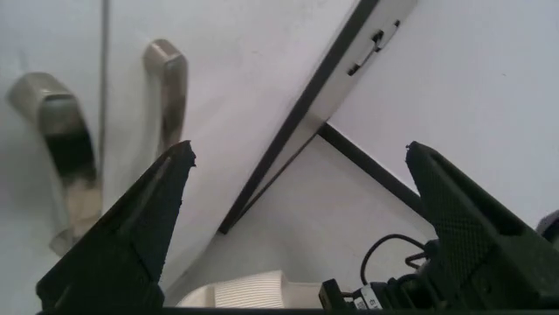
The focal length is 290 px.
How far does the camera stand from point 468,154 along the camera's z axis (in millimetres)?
941

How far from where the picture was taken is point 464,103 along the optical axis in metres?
0.884

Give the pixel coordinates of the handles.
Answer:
(167,88)

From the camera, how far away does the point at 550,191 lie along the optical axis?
885mm

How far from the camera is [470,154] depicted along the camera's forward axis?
0.941m
